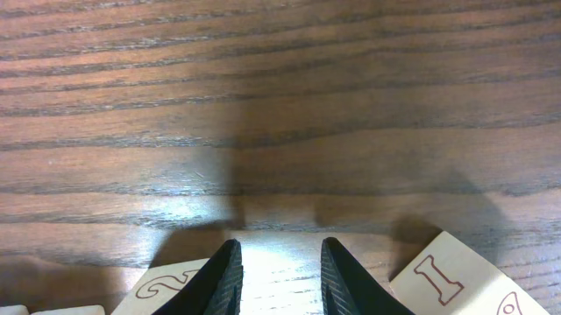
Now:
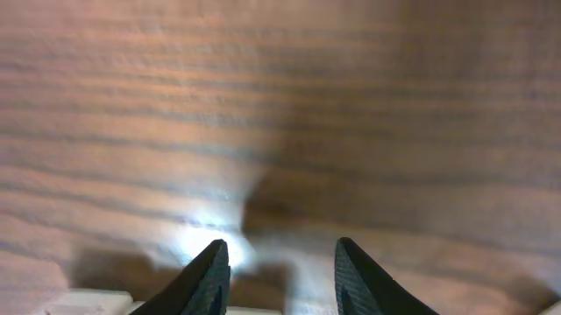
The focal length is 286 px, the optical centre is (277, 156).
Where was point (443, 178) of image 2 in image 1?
[312, 133]
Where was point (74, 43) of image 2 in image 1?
out of view
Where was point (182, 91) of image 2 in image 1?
[22, 83]
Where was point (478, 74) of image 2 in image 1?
[327, 18]
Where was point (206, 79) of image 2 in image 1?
[44, 66]
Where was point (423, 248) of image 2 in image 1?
[305, 206]
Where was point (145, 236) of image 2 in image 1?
[21, 243]
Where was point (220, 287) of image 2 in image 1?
on the gripper
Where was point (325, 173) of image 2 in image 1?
[191, 147]
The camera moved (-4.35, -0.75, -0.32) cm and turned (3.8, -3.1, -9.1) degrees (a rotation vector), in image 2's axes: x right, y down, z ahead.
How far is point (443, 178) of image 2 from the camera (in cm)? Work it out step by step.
In image 1: (312, 133)
Lens distortion: small
With the camera's turn undone = (312, 133) rotated by (-3.8, 3.1, 9.1) degrees = (329, 159)
Shift in x = 329 − 443 = -114 px
Pixels from centre = 329 − 277 = 52 px
Depth = (focal length × move right − pixels from centre × move ahead) ÷ shift = (286 × (-4.35) − 52 × (-0.32)) ÷ (-114) = (-1244.1 − (-16.64)) ÷ (-114) = -1227.46 ÷ (-114) = 10.8 cm
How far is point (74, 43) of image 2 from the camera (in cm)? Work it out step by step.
In image 1: out of view, so can't triangulate
Estimated depth ≈ 11.1 cm
